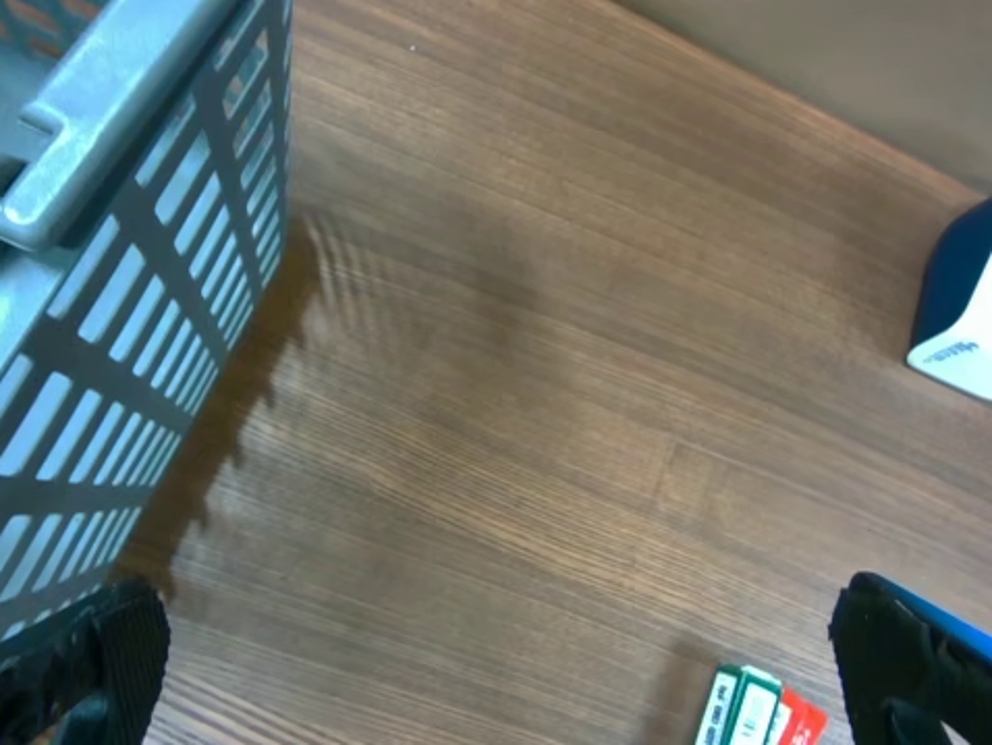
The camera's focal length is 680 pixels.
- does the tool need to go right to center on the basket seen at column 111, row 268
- no
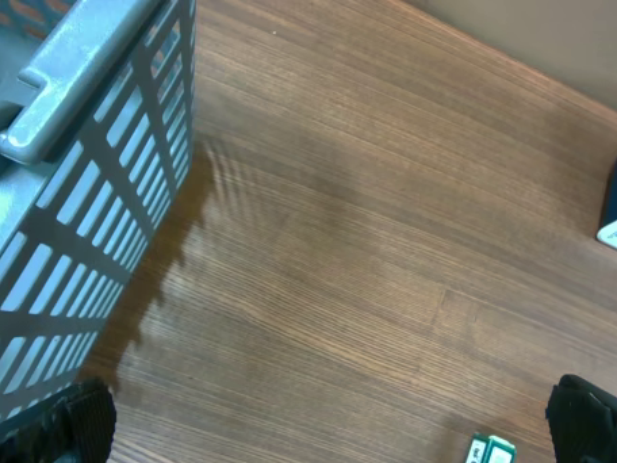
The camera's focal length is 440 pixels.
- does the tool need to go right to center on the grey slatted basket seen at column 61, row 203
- no
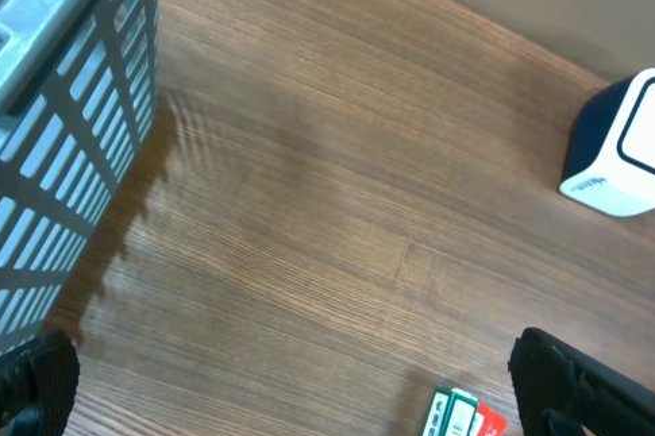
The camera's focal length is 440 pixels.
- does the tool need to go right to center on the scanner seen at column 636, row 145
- yes
